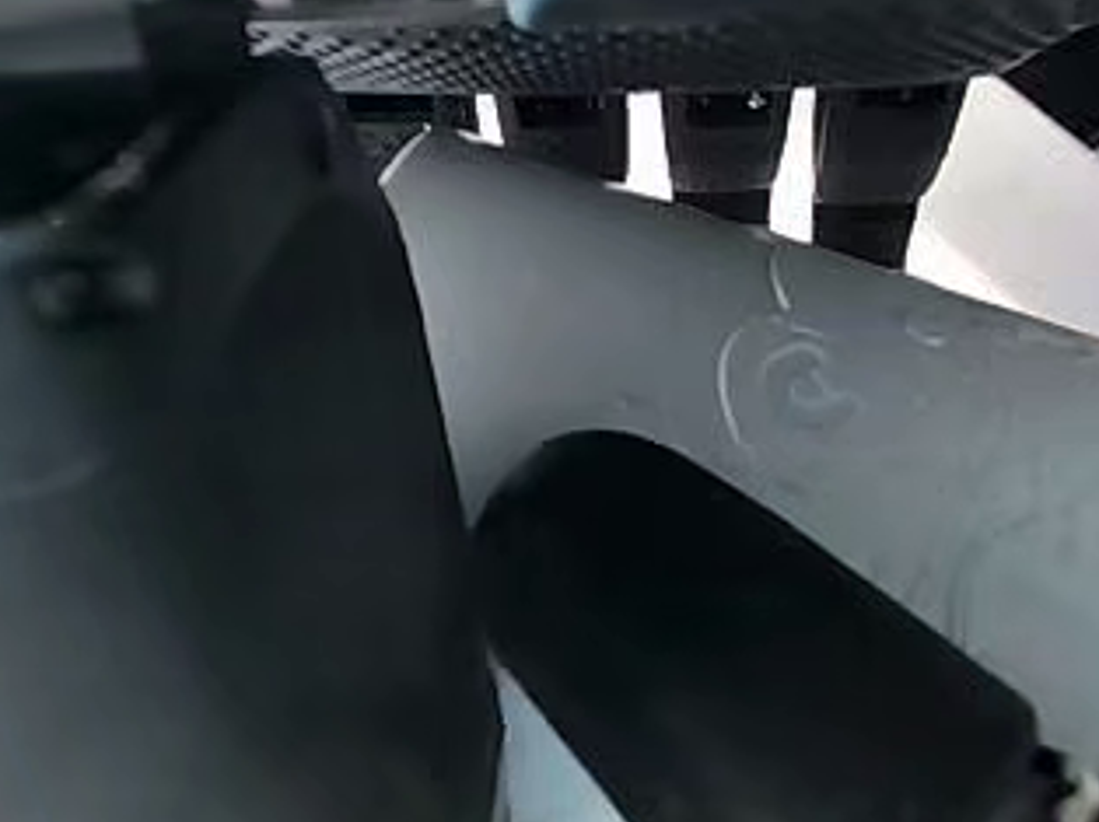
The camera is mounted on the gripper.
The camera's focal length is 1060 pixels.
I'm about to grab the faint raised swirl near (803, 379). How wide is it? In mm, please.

11 millimetres

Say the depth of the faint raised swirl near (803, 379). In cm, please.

9.3 centimetres

